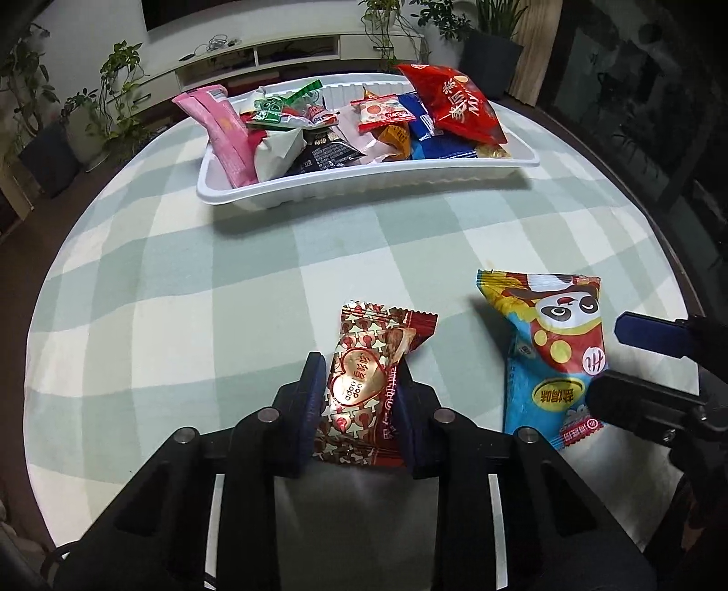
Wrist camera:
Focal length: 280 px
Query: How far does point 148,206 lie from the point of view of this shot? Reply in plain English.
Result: That's 18.4 cm.
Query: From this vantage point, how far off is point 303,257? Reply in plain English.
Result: 16.2 cm.
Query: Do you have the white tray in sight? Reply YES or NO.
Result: YES.
